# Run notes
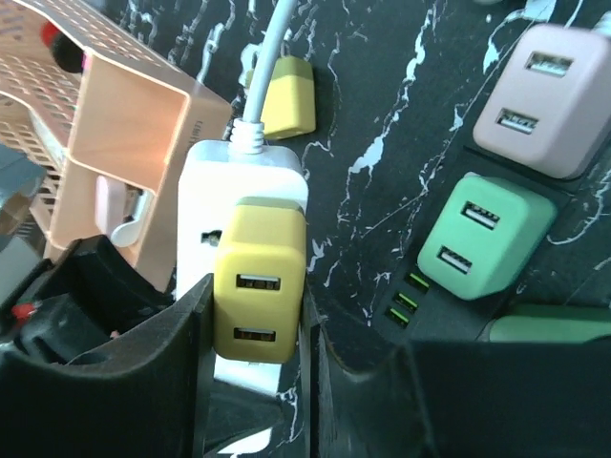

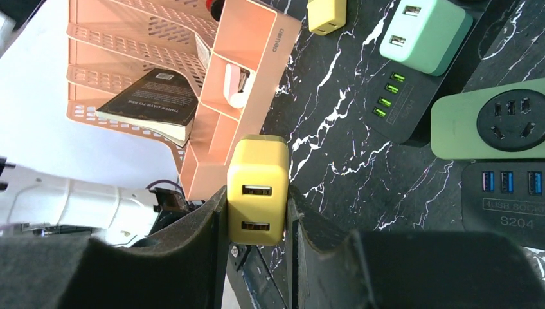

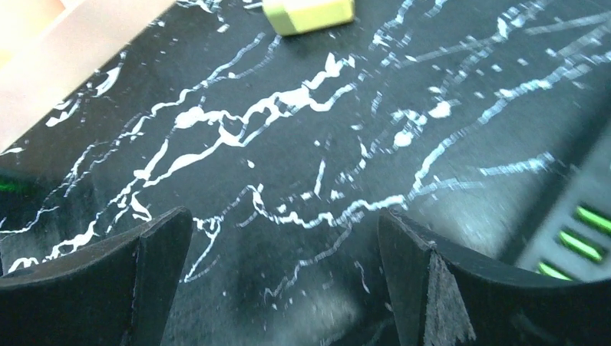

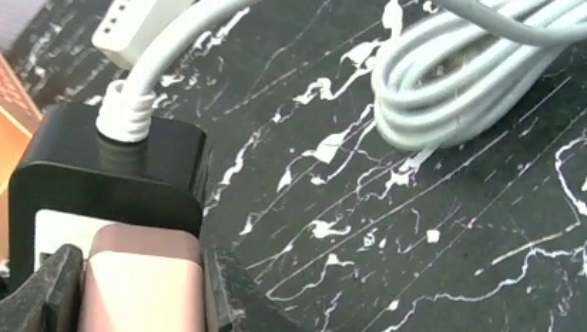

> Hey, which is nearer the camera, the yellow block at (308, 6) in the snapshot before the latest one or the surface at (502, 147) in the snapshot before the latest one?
surface at (502, 147) in the snapshot before the latest one
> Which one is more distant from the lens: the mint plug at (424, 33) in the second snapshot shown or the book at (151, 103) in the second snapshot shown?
book
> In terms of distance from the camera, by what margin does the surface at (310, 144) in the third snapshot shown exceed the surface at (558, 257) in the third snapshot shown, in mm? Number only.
71
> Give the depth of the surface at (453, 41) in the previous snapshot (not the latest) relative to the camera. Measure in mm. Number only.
164
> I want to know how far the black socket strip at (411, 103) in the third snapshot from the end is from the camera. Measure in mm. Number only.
215
